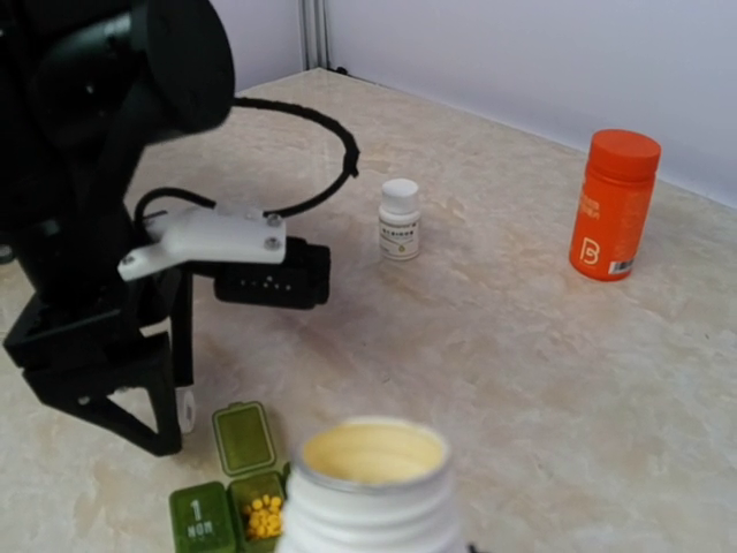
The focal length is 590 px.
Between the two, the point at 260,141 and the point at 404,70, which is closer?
the point at 260,141

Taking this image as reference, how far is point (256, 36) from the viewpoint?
874 mm

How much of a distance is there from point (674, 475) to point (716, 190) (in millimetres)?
397

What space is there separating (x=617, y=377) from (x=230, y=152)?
48.0 centimetres

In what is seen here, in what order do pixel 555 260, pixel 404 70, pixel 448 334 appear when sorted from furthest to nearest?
pixel 404 70 → pixel 555 260 → pixel 448 334

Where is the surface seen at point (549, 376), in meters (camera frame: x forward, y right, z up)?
(0.363, 0.119, -0.063)

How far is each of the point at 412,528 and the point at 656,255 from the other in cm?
47.0

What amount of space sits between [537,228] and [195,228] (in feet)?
1.123

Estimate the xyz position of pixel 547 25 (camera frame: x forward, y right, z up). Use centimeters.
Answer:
(63.8, 21.6, 29.3)

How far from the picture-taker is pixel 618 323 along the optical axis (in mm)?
401

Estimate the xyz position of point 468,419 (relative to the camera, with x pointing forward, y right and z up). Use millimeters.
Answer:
(338, 62, -84)

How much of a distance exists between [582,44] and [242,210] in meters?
0.512

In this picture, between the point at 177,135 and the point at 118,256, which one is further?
the point at 118,256

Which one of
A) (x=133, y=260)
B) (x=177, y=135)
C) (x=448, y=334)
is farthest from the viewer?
(x=448, y=334)

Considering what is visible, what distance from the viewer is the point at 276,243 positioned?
0.258 metres

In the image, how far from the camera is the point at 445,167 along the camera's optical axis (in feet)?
1.990

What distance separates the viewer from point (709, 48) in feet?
1.679

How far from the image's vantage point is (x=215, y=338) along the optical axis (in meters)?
0.402

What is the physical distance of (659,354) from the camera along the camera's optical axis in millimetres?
374

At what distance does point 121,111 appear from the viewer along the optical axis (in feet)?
0.596

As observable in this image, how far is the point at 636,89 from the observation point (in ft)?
1.938

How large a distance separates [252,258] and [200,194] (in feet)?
1.150

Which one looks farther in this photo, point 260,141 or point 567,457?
point 260,141
